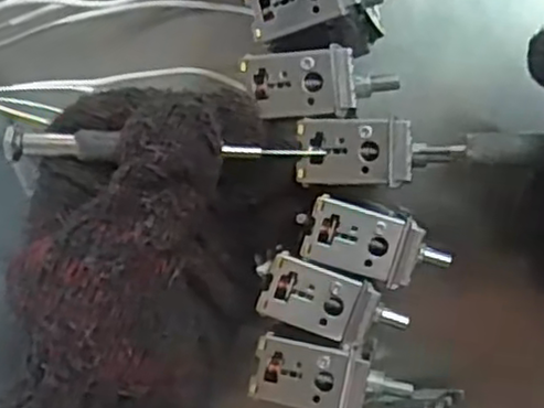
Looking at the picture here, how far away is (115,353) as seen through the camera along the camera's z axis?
8.80 inches

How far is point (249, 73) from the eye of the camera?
0.256 meters

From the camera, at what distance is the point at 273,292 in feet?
0.831

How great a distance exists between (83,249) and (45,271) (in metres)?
0.014

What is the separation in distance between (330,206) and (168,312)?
6.3 cm

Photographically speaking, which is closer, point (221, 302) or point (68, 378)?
point (68, 378)

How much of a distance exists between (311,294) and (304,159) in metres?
0.046

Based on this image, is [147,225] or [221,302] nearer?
[147,225]

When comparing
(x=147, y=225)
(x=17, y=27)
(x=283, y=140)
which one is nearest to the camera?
(x=147, y=225)

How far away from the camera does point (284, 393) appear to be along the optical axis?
251 mm

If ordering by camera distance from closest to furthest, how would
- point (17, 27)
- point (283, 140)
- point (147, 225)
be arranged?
point (147, 225) → point (283, 140) → point (17, 27)

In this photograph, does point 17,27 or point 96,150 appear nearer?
point 96,150

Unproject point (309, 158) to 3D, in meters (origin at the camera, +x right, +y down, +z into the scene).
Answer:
(0.013, -0.015, 0.252)

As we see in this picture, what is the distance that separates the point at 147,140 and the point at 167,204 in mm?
20

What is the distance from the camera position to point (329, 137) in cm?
25.2

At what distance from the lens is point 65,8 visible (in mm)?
308

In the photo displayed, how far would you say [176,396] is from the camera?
0.245 meters

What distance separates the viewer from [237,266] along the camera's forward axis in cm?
27.5

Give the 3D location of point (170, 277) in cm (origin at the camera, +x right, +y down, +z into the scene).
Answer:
(-3.0, 2.2, 22.6)

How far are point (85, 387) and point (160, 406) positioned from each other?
25 mm

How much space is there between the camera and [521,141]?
0.236 m

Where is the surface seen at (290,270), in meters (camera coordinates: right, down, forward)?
(0.006, 0.023, 0.253)

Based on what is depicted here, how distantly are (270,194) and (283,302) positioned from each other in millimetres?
37
